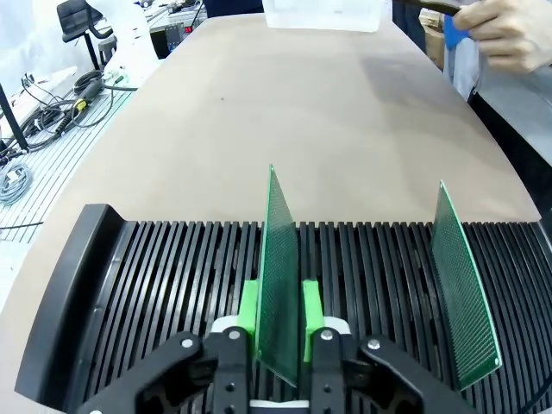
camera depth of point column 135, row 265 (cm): 23.2
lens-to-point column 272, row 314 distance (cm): 14.1
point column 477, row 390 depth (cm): 15.2
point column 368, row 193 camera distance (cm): 30.2
